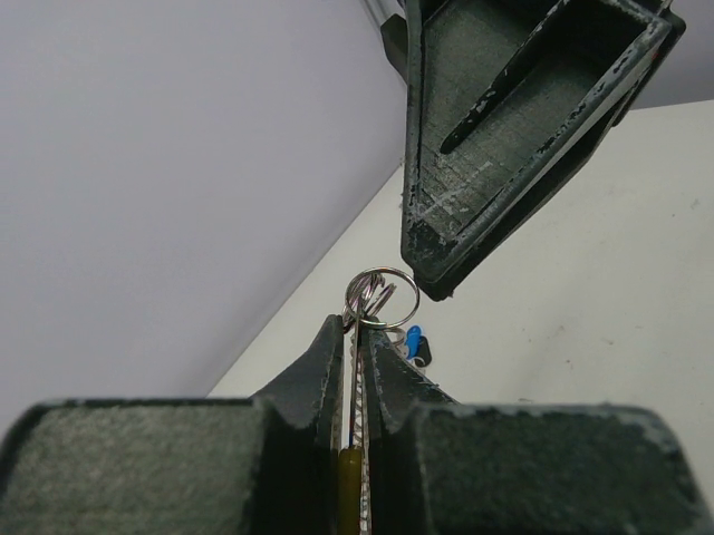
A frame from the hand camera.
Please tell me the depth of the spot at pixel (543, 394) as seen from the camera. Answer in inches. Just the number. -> 16.4
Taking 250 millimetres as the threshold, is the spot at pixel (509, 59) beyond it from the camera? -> No
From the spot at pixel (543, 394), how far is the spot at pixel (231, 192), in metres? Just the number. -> 0.549
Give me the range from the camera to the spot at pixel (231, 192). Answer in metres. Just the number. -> 0.719
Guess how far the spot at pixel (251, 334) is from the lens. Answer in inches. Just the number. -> 30.5
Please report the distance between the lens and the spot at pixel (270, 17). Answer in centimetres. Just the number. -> 71.7
